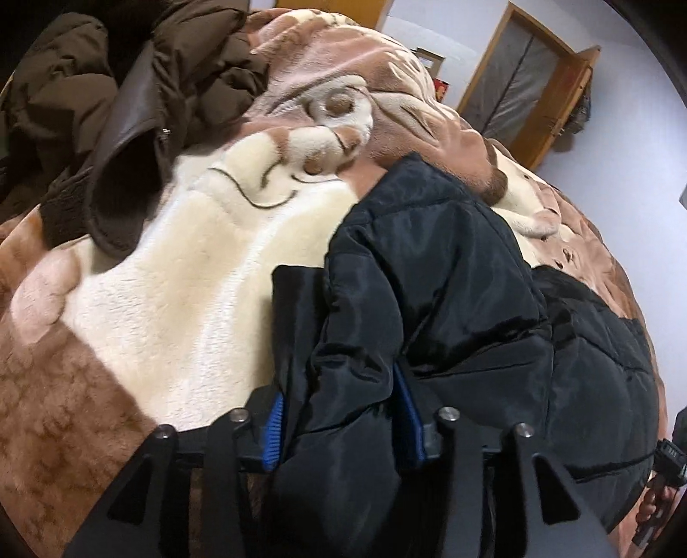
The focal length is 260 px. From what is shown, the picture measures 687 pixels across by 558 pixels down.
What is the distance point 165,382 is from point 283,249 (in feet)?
0.42

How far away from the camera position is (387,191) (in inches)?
5.80

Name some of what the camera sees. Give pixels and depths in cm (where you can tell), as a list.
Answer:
- brown puffer coat [129, 99]
- black padded jacket [430, 275]: 13.5 cm
- wooden door [560, 98]

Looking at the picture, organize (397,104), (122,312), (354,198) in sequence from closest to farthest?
1. (122,312)
2. (354,198)
3. (397,104)

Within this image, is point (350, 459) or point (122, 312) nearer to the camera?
point (350, 459)

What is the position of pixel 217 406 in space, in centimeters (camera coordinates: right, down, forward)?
(-6.8, 6.2, 12.6)

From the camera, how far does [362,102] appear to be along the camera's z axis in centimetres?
29.9

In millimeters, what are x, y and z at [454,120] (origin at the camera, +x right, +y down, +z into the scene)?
(222, -340, 397)

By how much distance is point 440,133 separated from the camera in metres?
0.35

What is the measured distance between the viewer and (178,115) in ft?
0.53

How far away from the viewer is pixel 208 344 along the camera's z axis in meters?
0.14

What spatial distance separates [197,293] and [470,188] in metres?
0.43

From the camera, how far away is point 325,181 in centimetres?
27.9

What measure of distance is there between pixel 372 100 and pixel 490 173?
0.25 meters

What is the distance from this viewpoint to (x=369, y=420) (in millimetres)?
93

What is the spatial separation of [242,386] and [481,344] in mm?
140

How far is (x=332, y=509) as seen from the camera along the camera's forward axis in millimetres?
62

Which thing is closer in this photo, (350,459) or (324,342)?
(350,459)
